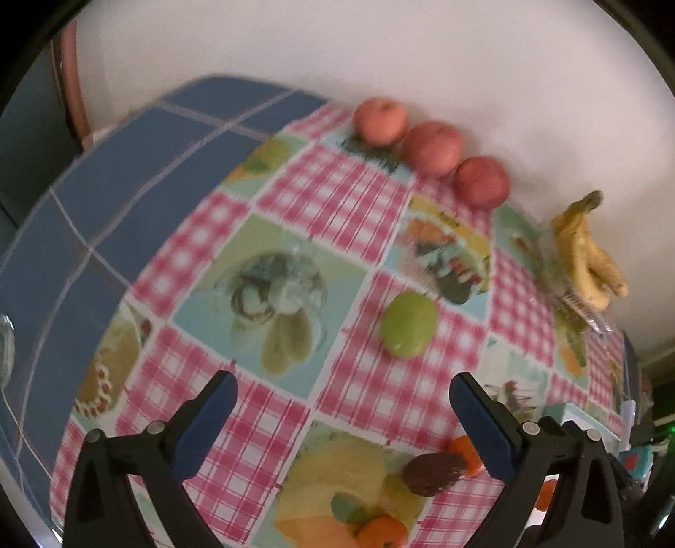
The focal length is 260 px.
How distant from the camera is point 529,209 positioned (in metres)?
0.329

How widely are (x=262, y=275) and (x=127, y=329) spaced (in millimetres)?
118

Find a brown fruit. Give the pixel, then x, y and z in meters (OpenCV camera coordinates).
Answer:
(435,472), at (0.061, 0.115, 0.132)

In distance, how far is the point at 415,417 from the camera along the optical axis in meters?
0.175

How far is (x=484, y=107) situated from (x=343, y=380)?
1.252ft

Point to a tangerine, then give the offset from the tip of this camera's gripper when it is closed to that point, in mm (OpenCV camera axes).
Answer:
[462, 451], offset (88, 78, 18)

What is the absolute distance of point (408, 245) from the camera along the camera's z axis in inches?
9.04

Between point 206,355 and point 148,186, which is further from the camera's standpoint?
point 148,186

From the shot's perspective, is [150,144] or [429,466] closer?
[429,466]

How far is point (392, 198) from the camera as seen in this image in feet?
0.820

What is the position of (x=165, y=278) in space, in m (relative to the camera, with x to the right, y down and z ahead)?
(-0.137, -0.014, 0.168)

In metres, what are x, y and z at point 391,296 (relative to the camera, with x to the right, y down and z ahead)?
(0.040, 0.000, 0.208)

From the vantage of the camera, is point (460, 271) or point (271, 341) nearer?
point (271, 341)

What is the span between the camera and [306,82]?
0.312 metres

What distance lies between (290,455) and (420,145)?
32.6 cm

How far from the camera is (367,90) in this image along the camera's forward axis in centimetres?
29.7

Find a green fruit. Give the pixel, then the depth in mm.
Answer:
[408,325], 167 mm

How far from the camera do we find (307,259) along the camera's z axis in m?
0.203

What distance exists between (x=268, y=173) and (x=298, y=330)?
15.9cm

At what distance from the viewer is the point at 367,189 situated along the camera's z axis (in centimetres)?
24.6
